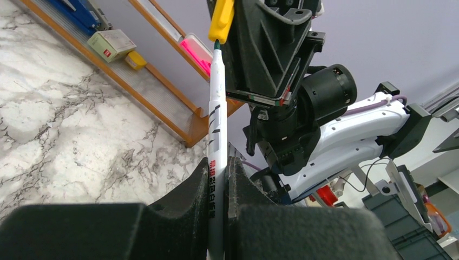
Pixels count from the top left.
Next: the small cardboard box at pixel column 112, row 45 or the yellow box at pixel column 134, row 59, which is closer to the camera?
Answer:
Should be the small cardboard box.
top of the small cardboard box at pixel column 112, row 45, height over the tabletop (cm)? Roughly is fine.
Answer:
It reaches 5 centimetres.
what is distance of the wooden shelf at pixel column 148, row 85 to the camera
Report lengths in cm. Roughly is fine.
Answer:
Roughly 58 centimetres from the viewpoint.
